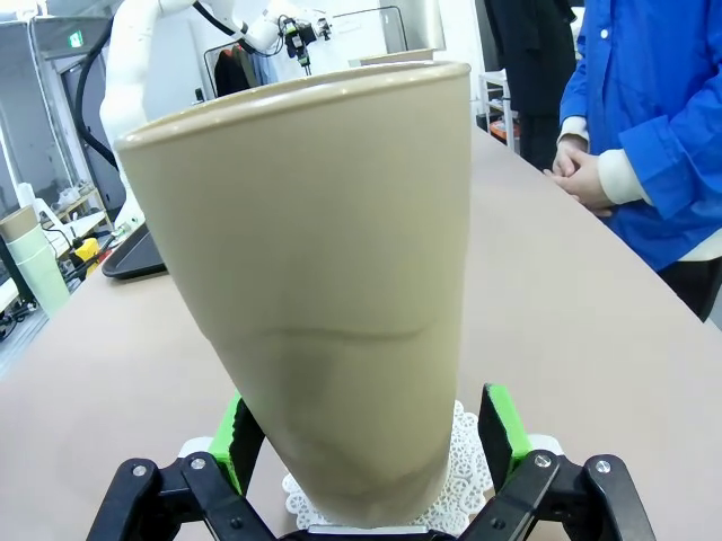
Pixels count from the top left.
Checking the point at <103, 440> against the point at <153, 388>, the farther from the camera turns out to be the point at <153, 388>.
The distance between the lens and the point at <566, 497> is 0.08 metres.
Looking at the point at <220, 78> and the point at <178, 470>, the one further back is the point at <220, 78>.
From the viewpoint of this photo, the point at <200, 42> is 3.51 metres away.
The distance from the point at <153, 388> to the point at <103, 440> is 0.05 metres.
Along the camera's viewing axis, the point at <223, 471> is 0.10 metres out.
